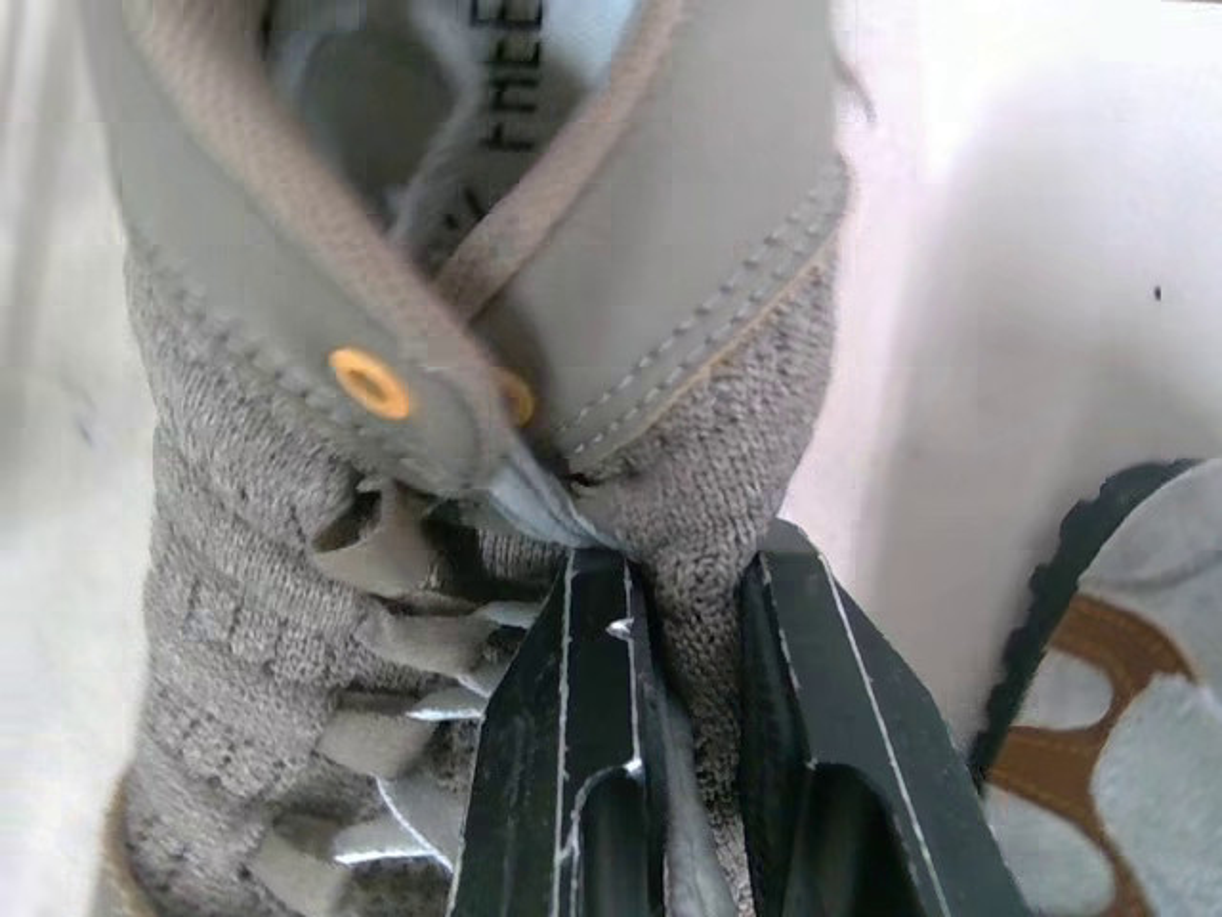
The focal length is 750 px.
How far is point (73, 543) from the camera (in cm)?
14.1
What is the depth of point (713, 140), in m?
0.061
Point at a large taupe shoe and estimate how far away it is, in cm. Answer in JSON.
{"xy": [482, 266], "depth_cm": 6.2}
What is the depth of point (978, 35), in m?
0.123
